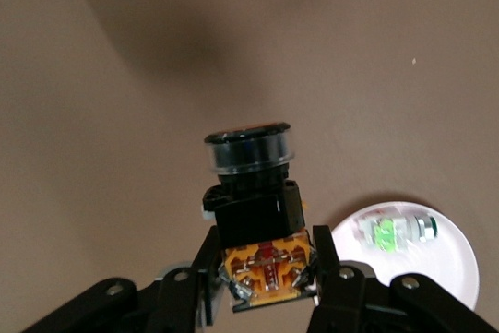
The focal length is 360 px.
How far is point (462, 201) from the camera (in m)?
0.407
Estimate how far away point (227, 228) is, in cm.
13.1
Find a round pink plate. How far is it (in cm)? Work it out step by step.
Pixel: (438, 270)
Edge pixels: (337, 226), (478, 266)
Size in the image = √((478 − 337)² + (266 − 226)²) = 147 px
True size ≈ 16.4 cm
Distance from the camera = focal length × true size ÷ size in the image = 360 × 16.4 ÷ 147 = 40.2 cm
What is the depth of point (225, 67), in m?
0.392
